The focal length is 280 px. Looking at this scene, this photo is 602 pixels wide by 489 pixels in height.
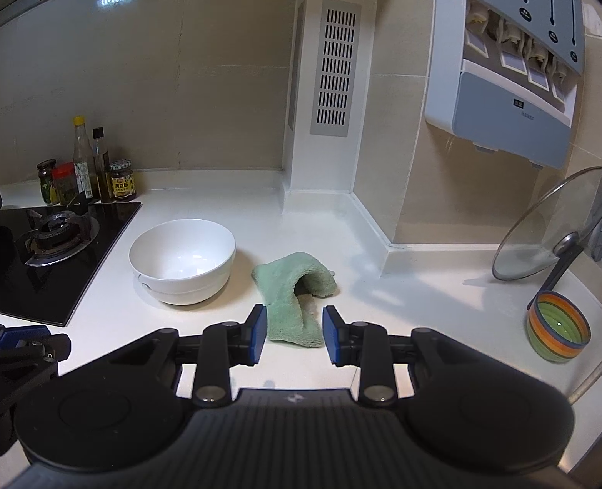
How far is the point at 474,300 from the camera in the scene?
1.478 ft

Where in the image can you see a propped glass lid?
(548, 231)

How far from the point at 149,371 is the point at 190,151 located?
729 millimetres

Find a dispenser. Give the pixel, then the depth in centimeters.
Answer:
(506, 89), 26.6 centimeters

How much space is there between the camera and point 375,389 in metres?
0.060

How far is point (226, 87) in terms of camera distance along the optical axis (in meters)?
0.617

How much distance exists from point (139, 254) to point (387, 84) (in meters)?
0.506

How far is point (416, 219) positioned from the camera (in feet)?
1.472

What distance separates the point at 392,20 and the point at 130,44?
616 mm

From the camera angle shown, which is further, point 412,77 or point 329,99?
point 329,99

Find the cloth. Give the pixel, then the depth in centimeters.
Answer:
[291,296], 33.3 centimeters

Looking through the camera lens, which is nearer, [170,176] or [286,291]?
[286,291]

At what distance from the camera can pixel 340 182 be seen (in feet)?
2.115

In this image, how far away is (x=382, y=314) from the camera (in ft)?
1.341

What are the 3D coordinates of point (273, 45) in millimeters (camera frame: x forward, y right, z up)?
(575, -65, 481)

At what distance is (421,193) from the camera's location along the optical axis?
1.385 ft

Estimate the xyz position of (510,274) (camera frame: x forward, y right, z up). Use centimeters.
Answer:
(49.6, 45.0, -6.7)

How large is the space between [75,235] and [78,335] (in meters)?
0.265

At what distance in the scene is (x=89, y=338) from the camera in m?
0.294

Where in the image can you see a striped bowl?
[558, 327]

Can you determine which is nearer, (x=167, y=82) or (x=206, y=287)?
(x=206, y=287)
